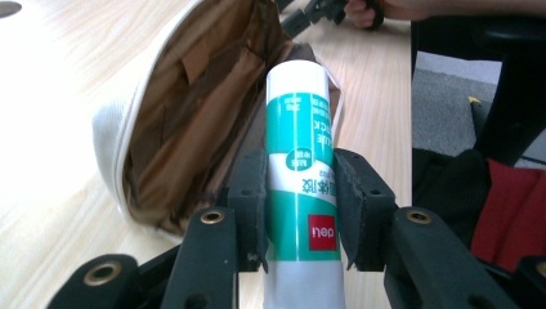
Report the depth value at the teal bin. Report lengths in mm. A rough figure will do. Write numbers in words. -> no teal bin in view
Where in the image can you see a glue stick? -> [300, 187]
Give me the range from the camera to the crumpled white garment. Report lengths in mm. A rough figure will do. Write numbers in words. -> not in view
